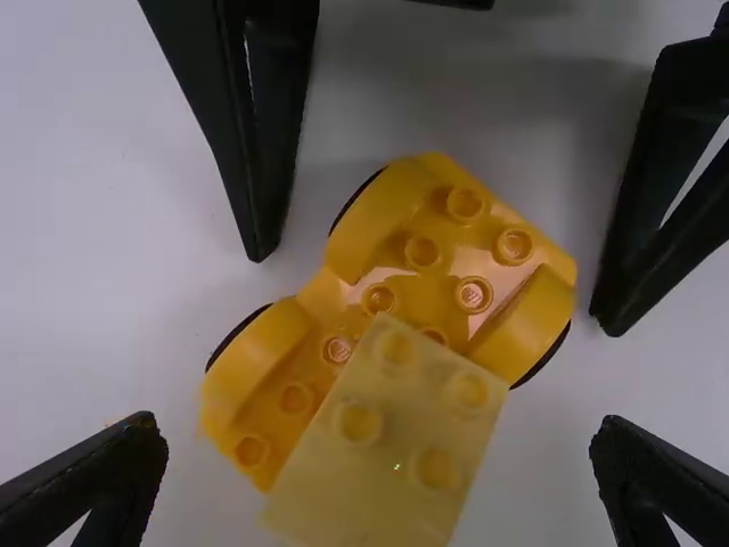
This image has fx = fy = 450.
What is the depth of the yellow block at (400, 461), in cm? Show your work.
Physical size ≈ 3.4 cm
Edges: (316, 414), (465, 498)
Size in the image = √((465 − 316)² + (498 − 414)²) = 171 px
Depth = focal length × physical size / size in the image = 450 × 3.4 / 171 = 8.9 cm
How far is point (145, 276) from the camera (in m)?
0.137
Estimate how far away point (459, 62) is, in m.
0.138
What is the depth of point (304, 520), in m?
0.088
